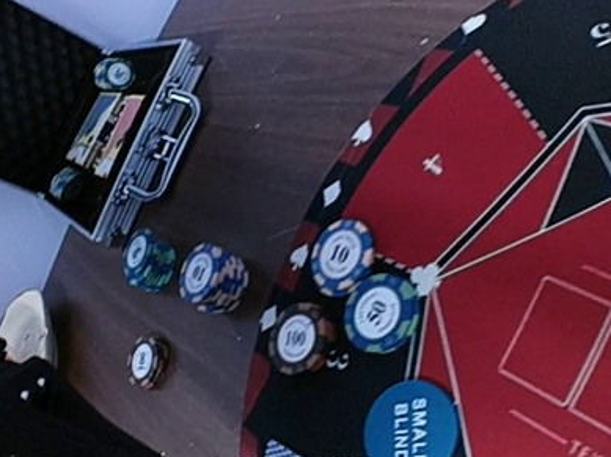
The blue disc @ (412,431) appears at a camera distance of 9.0 inches.
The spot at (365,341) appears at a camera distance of 10.2 inches.
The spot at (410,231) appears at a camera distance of 10.8 inches.
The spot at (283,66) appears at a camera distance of 15.9 inches.
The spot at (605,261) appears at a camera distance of 7.9 inches.
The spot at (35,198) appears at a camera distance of 24.3 inches.
